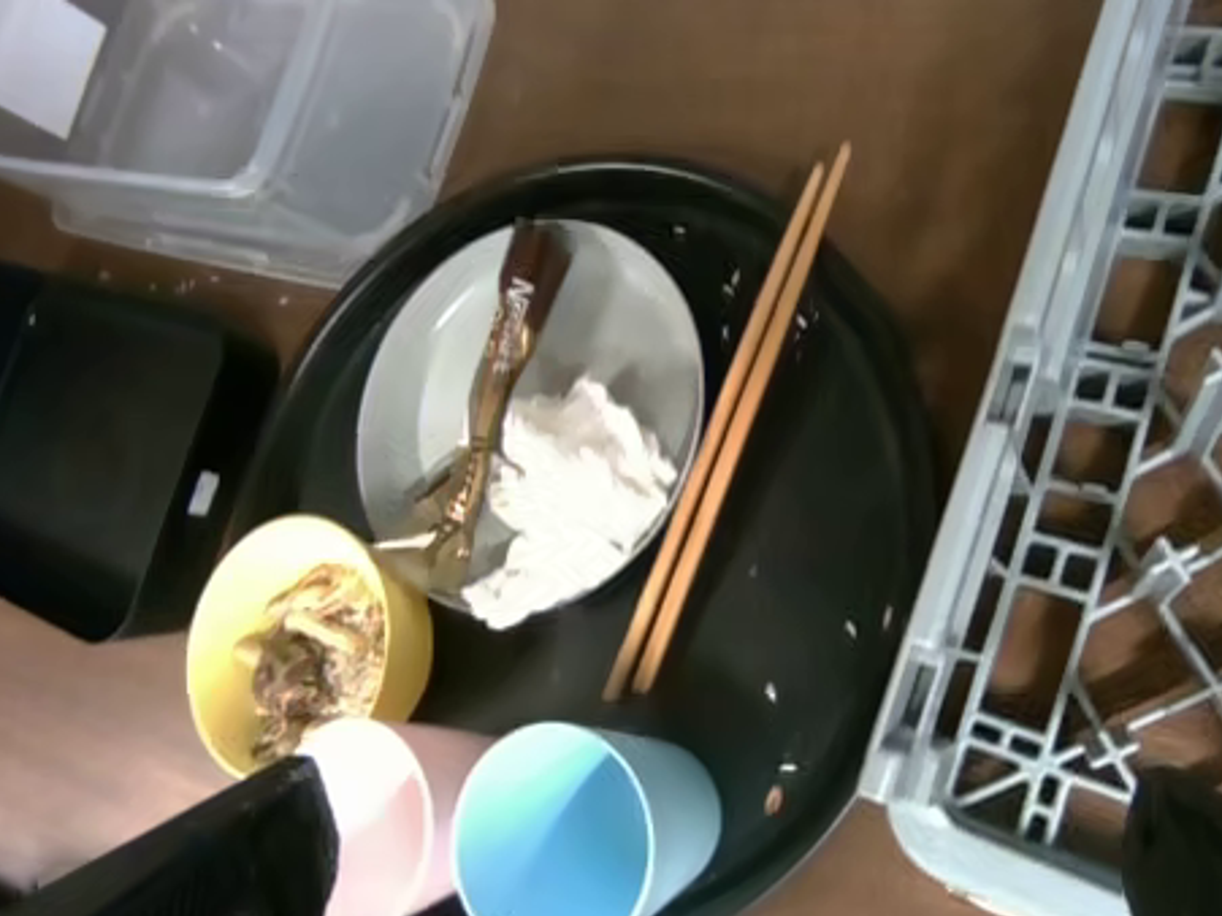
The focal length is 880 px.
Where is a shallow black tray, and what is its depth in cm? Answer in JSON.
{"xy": [52, 451], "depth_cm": 55.6}
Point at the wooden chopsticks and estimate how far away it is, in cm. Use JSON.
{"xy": [732, 407], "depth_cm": 36.9}
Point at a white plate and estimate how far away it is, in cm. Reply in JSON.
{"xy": [640, 313], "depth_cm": 40.9}
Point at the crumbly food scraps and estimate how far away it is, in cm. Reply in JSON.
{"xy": [312, 665], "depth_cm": 41.4}
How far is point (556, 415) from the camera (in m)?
0.373
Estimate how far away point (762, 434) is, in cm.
38.1
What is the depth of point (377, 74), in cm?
42.9
